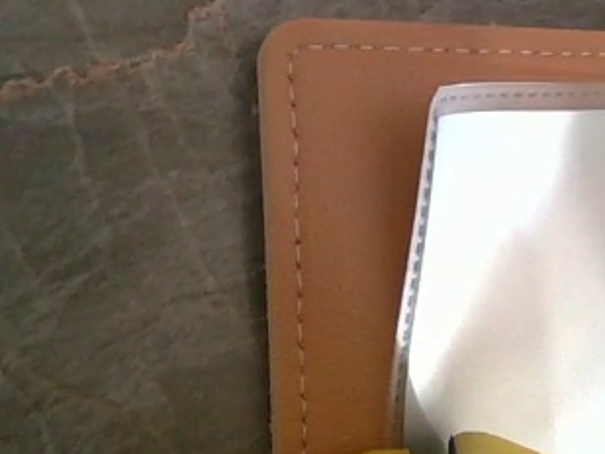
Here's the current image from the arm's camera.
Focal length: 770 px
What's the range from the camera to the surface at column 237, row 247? 3.5 inches
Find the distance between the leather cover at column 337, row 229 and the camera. 3.6 inches
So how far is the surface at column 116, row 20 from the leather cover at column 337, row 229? 1.3 inches
